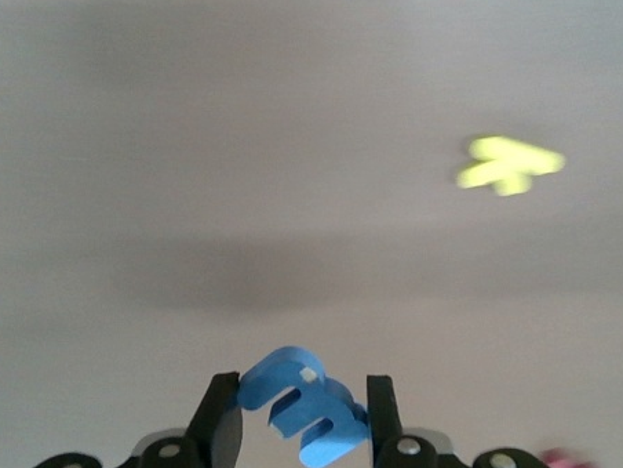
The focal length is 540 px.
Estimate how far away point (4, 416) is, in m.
0.270
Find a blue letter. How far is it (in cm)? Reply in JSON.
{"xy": [305, 405], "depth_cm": 15.3}
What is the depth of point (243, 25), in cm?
20.0
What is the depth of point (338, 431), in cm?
15.5
